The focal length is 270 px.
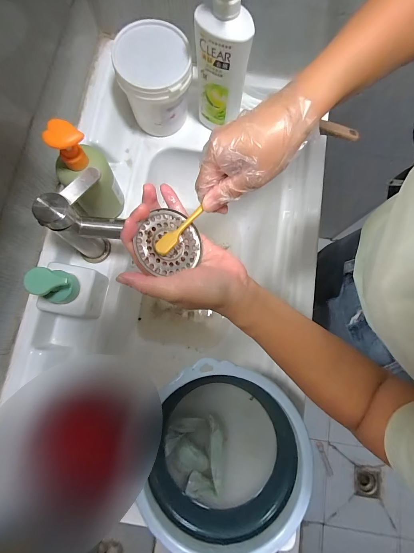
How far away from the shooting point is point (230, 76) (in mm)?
416

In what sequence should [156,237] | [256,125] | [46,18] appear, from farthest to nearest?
[46,18], [156,237], [256,125]

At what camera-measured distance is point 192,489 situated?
388 millimetres

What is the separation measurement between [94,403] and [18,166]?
15.28 inches

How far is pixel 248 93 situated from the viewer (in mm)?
530

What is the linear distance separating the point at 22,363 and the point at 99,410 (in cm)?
13.8

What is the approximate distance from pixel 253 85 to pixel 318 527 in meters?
1.531

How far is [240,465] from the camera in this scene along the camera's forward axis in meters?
0.407

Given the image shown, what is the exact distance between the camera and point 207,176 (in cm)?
23.9

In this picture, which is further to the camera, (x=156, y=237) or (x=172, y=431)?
(x=172, y=431)

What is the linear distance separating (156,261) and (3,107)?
529 mm

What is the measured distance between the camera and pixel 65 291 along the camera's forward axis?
37.5cm

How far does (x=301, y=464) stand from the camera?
1.144 feet

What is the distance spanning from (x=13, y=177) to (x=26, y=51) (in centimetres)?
26.8

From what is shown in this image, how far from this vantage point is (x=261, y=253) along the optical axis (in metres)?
0.576

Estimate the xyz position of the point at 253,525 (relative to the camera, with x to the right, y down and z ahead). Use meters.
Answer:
(0.062, 0.336, 0.359)

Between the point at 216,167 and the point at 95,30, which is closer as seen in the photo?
the point at 216,167

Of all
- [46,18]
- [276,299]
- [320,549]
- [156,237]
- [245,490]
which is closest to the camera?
[156,237]

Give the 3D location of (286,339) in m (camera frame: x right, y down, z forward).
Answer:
(0.075, 0.059, 0.253)

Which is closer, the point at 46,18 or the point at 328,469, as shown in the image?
the point at 46,18

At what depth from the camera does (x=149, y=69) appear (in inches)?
16.38

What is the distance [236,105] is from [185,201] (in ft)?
0.719

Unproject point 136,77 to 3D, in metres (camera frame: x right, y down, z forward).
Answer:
(-0.109, -0.308, 0.411)
